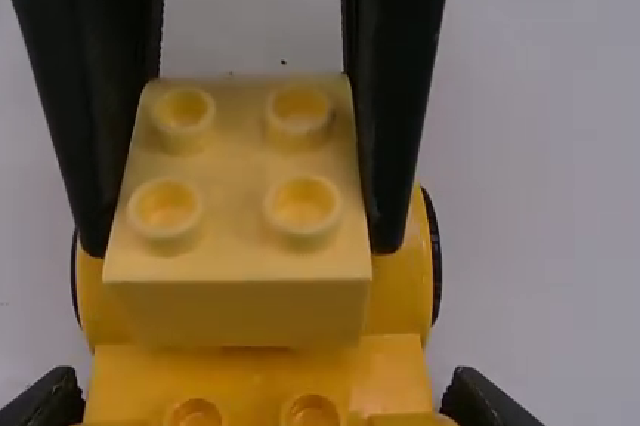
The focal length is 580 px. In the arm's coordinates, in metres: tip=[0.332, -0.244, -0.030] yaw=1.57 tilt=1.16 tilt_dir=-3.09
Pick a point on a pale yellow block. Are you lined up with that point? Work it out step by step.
Pale yellow block: pixel (238, 303)
Spot straight below the gripper: (258, 402)
Gap right in the image: about 0.000 m
Gap up in the image: about 0.003 m
Image right, in the arm's axes = (cos(yaw), sin(yaw)) = (cos(1.57), sin(1.57)) = (0.001, 1.000)
Image up, in the arm's axes = (-sin(yaw), cos(yaw)) = (-1.000, 0.001)
Move = gap right * image right + gap up * image up = 0.000 * (0.001, 1.000) + 0.003 * (-1.000, 0.001) = (-0.003, 0.000) m
New position = tip + move = (0.332, -0.244) + (-0.003, 0.000) = (0.329, -0.244) m
Length of the move = sqrt((-0.003)^2 + 0.000^2) = 0.003 m
Lined up (within 0.02 m)? 0.003 < 0.02, so yes
